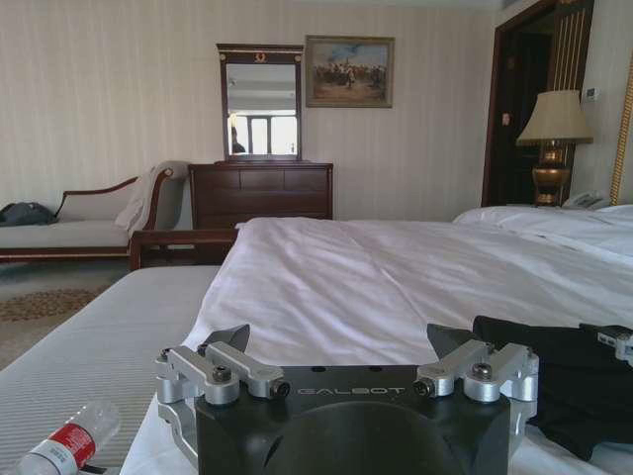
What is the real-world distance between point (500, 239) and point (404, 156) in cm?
259.8

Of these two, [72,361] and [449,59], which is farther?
[449,59]

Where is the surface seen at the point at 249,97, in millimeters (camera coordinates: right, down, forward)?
(-614, -1293, 3459)

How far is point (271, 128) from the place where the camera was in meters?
3.538

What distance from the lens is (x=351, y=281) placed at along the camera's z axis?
2.831ft

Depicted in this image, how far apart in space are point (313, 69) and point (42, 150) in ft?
8.194

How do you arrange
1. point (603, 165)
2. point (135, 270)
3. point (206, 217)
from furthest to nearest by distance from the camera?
point (206, 217), point (603, 165), point (135, 270)

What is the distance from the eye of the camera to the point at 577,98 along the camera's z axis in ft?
7.868

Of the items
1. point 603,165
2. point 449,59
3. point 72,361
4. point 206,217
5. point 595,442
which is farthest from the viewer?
point 449,59

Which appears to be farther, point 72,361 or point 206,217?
point 206,217

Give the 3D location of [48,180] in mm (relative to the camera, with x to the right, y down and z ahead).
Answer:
(-2406, -555, 3443)

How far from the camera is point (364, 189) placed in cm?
377.8

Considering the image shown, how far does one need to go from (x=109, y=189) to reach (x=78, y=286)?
3.303ft

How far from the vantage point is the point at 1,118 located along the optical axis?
330.6 cm

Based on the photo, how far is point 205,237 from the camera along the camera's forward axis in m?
1.721

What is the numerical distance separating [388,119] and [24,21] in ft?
10.460

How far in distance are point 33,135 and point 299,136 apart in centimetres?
231.7

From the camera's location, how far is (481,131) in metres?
3.777

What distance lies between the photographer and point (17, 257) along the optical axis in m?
2.894

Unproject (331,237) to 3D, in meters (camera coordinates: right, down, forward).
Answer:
(0.044, -0.020, 1.324)

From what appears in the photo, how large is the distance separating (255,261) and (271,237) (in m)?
0.330

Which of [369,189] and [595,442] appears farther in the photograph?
[369,189]

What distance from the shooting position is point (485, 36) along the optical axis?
3607mm
